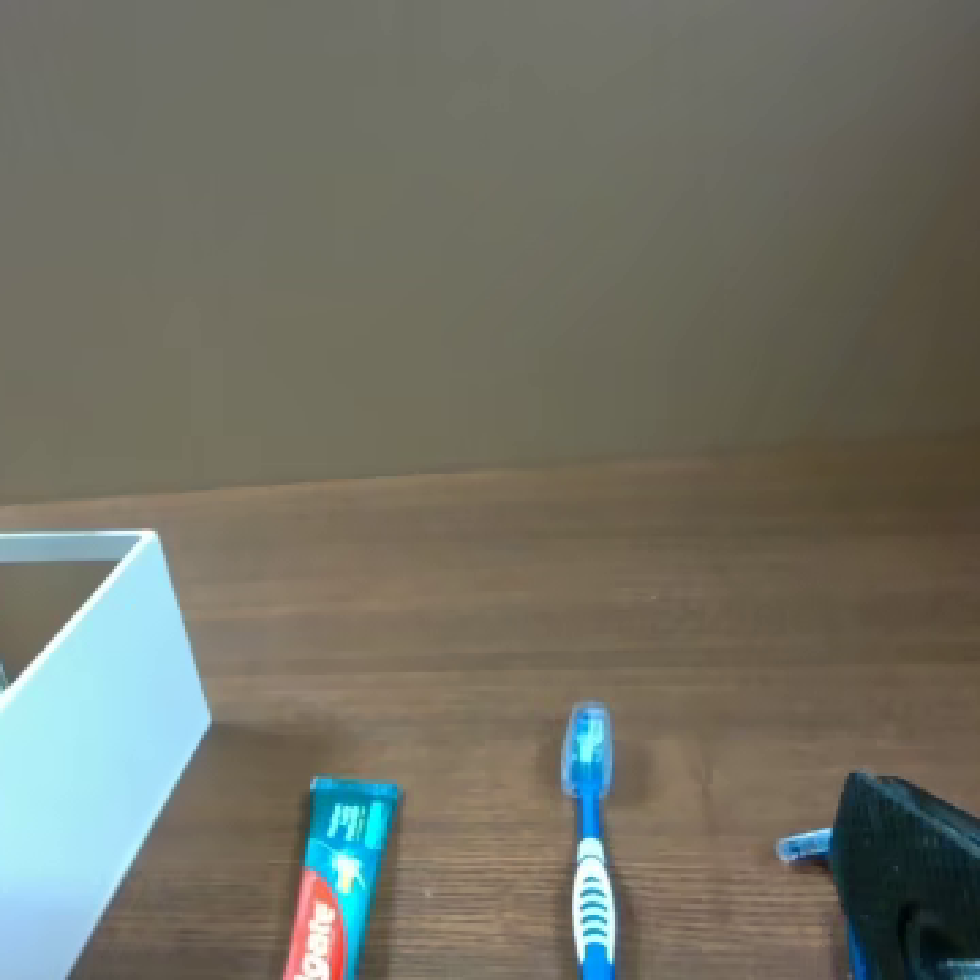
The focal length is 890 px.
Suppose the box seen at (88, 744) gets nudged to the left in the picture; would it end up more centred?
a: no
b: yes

a

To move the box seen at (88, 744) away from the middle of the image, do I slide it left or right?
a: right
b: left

b

